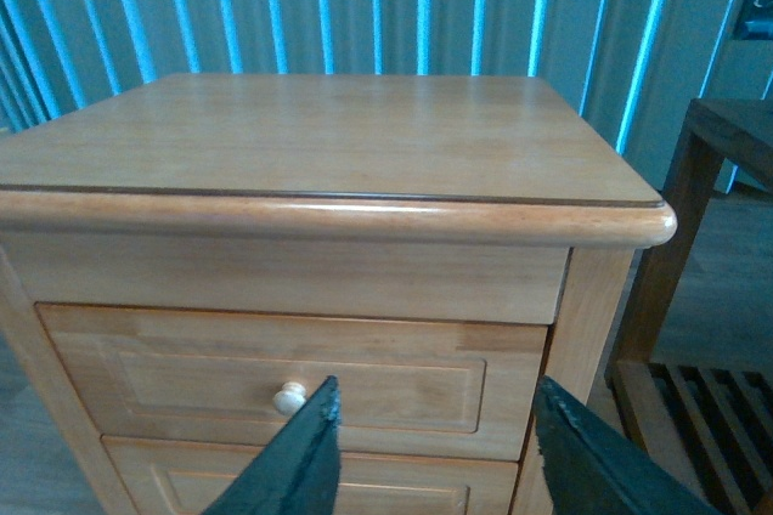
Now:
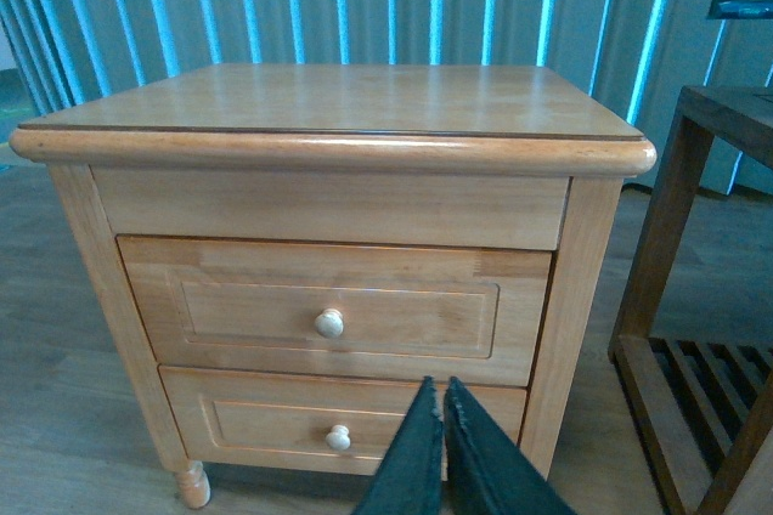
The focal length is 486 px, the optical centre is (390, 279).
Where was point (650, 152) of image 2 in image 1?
[669, 219]
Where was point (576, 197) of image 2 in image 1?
[578, 268]
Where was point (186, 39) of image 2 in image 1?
[158, 32]
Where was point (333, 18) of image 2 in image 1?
[314, 10]
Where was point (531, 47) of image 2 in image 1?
[524, 46]
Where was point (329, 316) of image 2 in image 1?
[290, 393]
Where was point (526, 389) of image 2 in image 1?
[518, 463]
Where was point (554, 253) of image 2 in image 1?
[551, 327]
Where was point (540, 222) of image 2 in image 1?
[534, 295]
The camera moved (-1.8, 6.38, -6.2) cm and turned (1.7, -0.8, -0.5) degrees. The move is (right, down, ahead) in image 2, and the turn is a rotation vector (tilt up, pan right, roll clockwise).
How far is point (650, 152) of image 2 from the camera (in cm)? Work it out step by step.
In image 1: (669, 219)
Lens distortion: small
Without the rotation = (669, 219) rotated by (-1.7, 0.8, 0.5) degrees = (678, 236)
Shift in y = 236 − 152 = 84 px
Pixels from centre = 236 − 279 = -43 px
Depth = (focal length × move down − pixels from centre × move ahead) / shift = (486 × 6.38 − (-43) × (-6.2)) / 84 = (3100.68 − 266.6) / 84 = 2834.08 / 84 = 33.7 cm
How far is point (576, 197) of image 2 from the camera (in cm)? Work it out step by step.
In image 1: (578, 268)
Lens distortion: small
Without the rotation = (578, 268) rotated by (-1.7, 0.8, 0.5) degrees = (586, 284)
Shift in y = 284 − 197 = 87 px
Pixels from centre = 284 − 279 = 5 px
Depth = (focal length × move down − pixels from centre × move ahead) / shift = (486 × 6.38 − 5 × (-6.2)) / 87 = (3100.68 − (-31)) / 87 = 3131.68 / 87 = 36.0 cm
